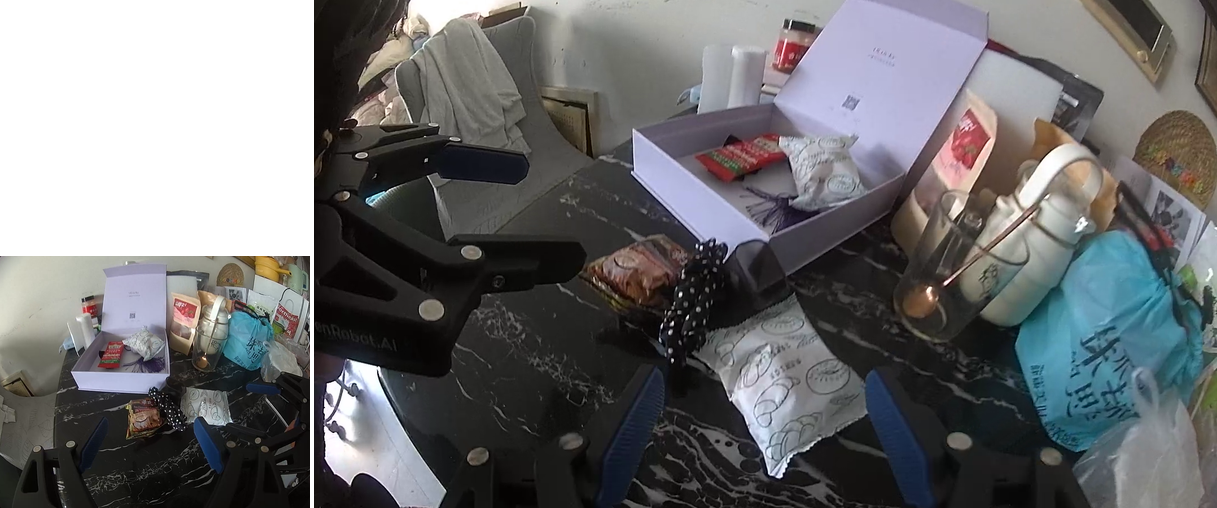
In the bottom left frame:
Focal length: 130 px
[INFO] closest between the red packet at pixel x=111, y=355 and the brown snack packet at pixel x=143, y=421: the brown snack packet
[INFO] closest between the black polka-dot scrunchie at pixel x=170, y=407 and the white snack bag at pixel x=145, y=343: the black polka-dot scrunchie
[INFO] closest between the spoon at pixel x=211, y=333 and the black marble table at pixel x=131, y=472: the black marble table
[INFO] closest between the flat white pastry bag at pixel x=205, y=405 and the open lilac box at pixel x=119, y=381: the flat white pastry bag
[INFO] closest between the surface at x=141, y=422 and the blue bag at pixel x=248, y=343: the surface at x=141, y=422
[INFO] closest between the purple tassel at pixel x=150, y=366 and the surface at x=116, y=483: the surface at x=116, y=483
